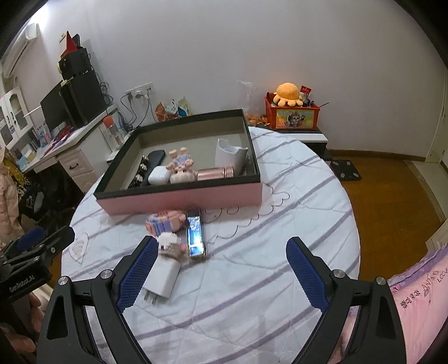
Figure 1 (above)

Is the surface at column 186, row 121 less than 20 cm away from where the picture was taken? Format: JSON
{"estimate": false}
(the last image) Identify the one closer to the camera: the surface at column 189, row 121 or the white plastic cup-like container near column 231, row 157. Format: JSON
{"estimate": "white plastic cup-like container near column 231, row 157"}
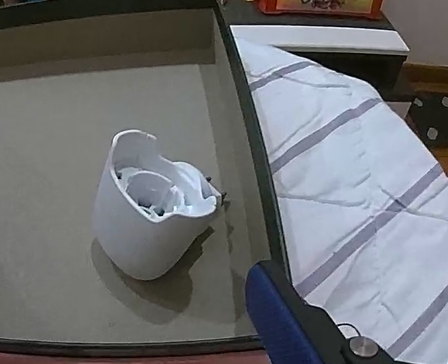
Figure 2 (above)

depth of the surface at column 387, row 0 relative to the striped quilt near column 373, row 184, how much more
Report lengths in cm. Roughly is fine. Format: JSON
{"estimate_cm": 92}
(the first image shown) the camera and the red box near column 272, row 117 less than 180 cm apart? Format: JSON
{"estimate": true}
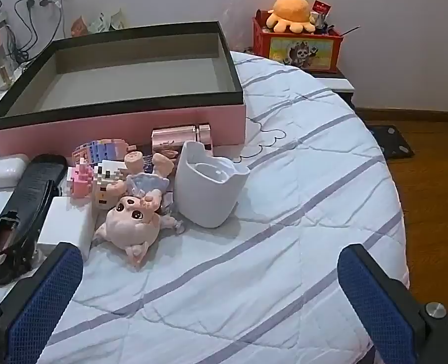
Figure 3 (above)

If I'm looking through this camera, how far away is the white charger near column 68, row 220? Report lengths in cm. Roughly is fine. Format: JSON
{"estimate_cm": 22}
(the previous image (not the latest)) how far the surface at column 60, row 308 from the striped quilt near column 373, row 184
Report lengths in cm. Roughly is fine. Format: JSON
{"estimate_cm": 19}
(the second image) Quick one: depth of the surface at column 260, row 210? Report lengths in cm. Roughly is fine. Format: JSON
{"estimate_cm": 18}
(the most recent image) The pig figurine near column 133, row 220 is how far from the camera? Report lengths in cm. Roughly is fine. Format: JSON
{"estimate_cm": 21}
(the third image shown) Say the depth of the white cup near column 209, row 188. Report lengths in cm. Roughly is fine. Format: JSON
{"estimate_cm": 21}
